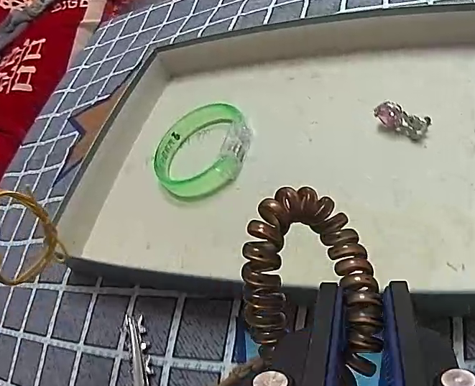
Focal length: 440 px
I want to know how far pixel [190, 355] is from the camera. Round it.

9 in

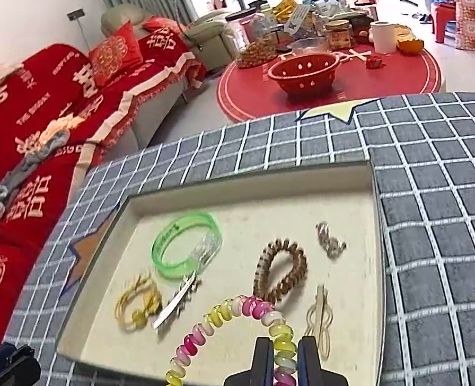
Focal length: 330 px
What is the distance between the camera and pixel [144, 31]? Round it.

93 in

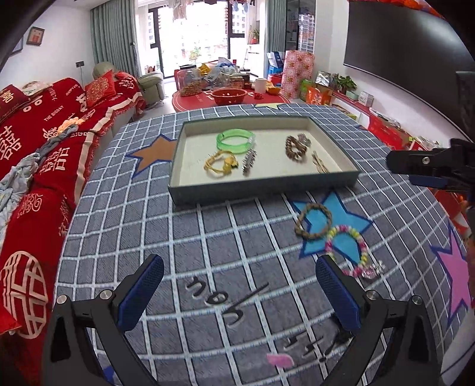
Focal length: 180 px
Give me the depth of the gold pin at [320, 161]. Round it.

12 in

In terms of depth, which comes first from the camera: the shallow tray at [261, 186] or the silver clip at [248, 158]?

the shallow tray

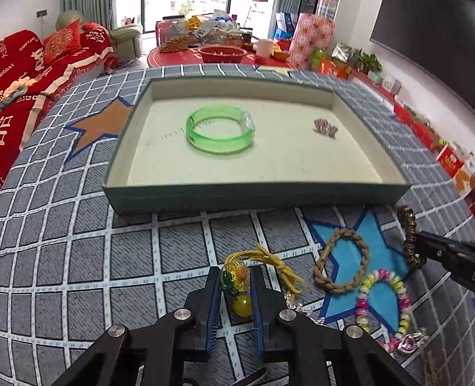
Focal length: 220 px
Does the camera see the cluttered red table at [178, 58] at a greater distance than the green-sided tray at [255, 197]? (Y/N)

Y

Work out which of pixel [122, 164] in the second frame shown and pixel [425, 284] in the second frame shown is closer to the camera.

pixel [425, 284] in the second frame shown

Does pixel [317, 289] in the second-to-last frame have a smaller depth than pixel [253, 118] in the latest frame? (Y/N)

Y

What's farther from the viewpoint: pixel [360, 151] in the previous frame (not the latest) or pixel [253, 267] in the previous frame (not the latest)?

pixel [360, 151] in the previous frame (not the latest)

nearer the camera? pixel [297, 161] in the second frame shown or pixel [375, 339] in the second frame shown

pixel [375, 339] in the second frame shown

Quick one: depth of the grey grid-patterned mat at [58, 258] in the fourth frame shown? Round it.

5 in

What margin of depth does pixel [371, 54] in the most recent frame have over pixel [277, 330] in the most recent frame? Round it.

63 in

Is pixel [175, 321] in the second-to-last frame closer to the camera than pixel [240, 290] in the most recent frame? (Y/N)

N

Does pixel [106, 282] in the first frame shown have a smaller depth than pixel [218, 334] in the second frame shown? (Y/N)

N

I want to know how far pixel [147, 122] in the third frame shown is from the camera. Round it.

18 in

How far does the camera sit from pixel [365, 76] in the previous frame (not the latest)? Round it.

56 in

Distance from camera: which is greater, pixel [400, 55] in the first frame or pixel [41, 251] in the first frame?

pixel [41, 251] in the first frame

